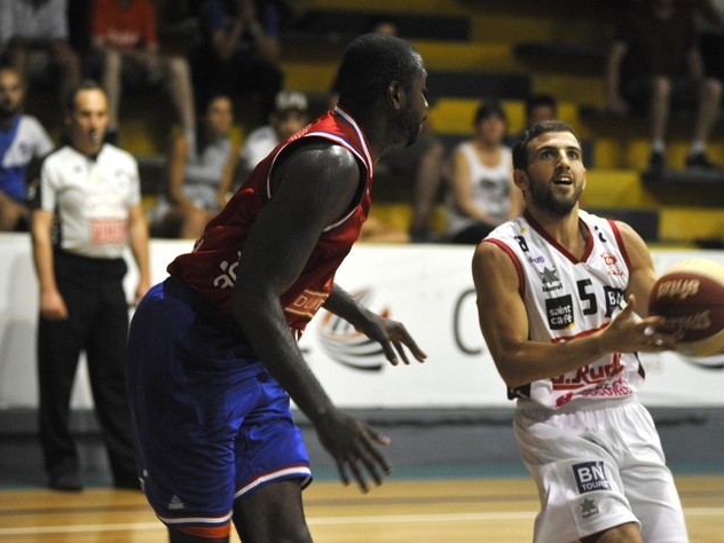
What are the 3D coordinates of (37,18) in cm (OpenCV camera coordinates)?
(-244, -190, 1893)

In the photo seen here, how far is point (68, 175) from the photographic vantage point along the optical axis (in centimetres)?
1404

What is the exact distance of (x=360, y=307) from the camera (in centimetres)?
761

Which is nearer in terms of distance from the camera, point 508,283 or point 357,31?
point 508,283

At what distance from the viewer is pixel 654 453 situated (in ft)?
25.7

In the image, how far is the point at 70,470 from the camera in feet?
46.2

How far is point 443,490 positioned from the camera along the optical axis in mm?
14467

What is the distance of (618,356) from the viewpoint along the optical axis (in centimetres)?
804

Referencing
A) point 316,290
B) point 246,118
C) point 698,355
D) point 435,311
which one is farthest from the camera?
point 246,118

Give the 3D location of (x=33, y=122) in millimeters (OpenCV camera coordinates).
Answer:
(-2197, -1001, 16867)

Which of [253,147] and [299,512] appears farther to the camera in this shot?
[253,147]

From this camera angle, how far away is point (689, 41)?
2263cm

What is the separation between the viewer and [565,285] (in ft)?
26.5

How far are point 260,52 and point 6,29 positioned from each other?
2319 mm

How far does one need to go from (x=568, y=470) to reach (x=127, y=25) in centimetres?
1193

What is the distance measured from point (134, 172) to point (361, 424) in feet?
29.9

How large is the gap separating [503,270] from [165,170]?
10.2 metres

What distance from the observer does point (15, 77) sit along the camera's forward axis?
53.5ft

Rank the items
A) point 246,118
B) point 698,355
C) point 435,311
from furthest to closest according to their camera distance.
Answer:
point 246,118
point 435,311
point 698,355

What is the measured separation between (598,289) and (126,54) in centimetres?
1118

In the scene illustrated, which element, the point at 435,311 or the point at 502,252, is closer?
the point at 502,252

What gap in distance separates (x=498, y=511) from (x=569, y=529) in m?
5.86

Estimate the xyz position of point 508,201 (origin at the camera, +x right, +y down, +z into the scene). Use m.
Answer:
(1.06, -0.51, 18.36)
